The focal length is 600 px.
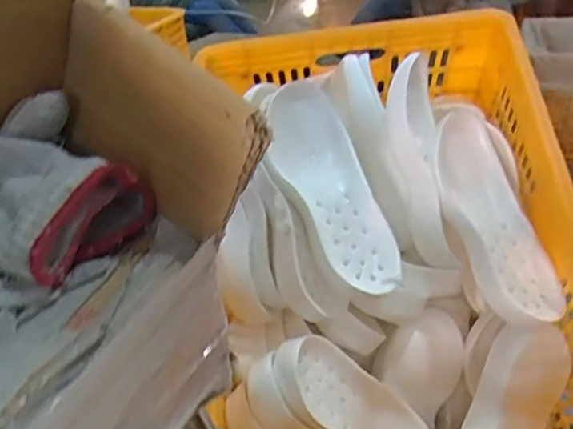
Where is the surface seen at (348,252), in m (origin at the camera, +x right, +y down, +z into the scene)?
(0.076, 0.046, 0.736)

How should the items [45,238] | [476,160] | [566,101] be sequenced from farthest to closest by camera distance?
[566,101]
[476,160]
[45,238]

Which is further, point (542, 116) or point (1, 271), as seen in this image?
point (542, 116)

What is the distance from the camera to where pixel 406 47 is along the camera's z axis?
0.942 meters

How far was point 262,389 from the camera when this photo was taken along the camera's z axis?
698mm

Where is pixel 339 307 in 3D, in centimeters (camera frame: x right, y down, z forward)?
(6.6, 11.6, 75.3)

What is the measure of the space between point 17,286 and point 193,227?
106 mm

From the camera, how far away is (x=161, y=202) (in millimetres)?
390

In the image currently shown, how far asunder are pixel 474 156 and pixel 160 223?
560mm

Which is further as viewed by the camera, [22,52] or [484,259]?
[484,259]

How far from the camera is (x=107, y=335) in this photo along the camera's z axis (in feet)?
1.005

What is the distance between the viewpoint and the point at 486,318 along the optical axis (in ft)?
2.714

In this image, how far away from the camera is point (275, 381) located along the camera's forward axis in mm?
676

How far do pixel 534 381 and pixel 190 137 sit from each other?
2.013 feet

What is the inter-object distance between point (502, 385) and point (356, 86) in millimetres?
441

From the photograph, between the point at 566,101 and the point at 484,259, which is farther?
the point at 566,101

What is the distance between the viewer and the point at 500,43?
3.001ft

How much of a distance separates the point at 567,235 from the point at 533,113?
17.0 cm

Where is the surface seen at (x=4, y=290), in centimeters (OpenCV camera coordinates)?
(-15.8, 4.3, 33.7)

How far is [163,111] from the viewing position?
37.0 centimetres

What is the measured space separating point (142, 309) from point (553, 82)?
9.000 feet

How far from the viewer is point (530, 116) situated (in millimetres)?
819

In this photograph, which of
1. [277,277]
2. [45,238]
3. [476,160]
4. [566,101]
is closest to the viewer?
[45,238]
